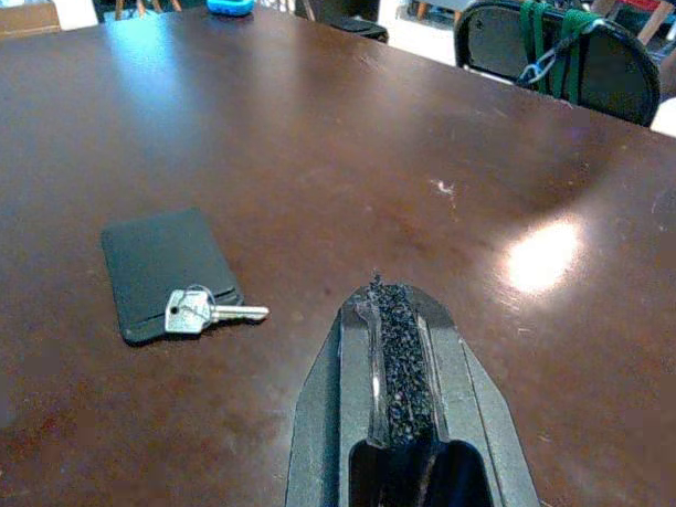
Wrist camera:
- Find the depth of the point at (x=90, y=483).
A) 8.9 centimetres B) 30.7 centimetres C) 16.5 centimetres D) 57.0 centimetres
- C) 16.5 centimetres
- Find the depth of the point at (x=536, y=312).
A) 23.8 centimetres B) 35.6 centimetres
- A) 23.8 centimetres
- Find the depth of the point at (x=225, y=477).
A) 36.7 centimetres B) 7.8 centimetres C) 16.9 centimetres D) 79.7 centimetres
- C) 16.9 centimetres
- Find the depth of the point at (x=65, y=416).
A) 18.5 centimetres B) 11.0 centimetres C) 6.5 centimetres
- A) 18.5 centimetres
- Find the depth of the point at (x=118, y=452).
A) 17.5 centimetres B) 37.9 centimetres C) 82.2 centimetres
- A) 17.5 centimetres
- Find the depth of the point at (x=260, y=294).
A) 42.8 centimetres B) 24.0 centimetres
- B) 24.0 centimetres
